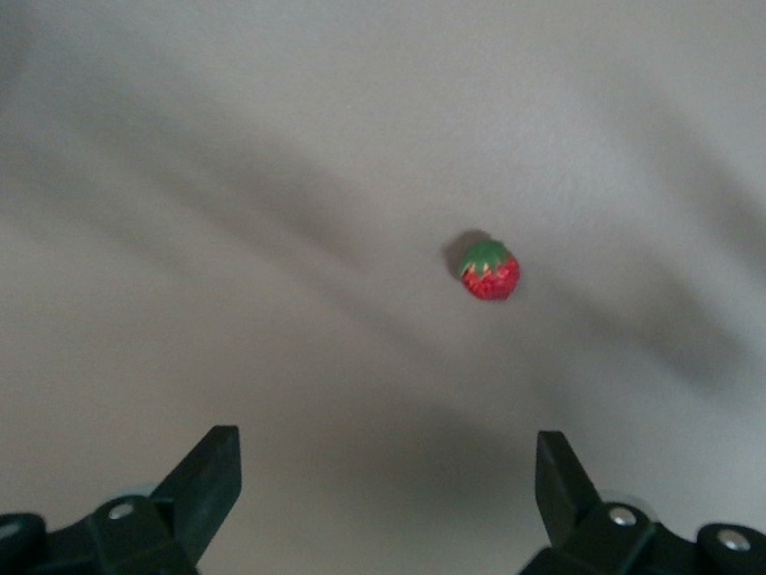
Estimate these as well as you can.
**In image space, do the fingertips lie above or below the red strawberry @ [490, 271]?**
below

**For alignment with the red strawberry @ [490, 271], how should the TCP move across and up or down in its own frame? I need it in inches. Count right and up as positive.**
+1.9, +2.0

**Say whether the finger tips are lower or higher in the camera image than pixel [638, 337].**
lower

